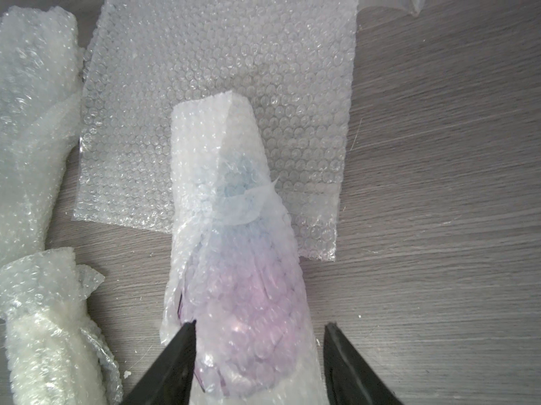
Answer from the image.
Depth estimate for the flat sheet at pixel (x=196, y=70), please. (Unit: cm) Estimated at 23.1 centimeters.
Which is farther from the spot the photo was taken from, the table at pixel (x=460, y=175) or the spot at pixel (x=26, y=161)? The spot at pixel (x=26, y=161) sits farther back.
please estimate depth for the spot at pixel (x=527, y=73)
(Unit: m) Close to 0.175 meters.
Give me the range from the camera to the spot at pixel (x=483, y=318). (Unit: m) Its depth is about 0.174 meters.
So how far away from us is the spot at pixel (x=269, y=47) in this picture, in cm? The depth is 21.4 centimeters.
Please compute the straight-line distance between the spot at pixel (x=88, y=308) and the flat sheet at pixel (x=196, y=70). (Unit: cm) Close to 28.6 centimeters.
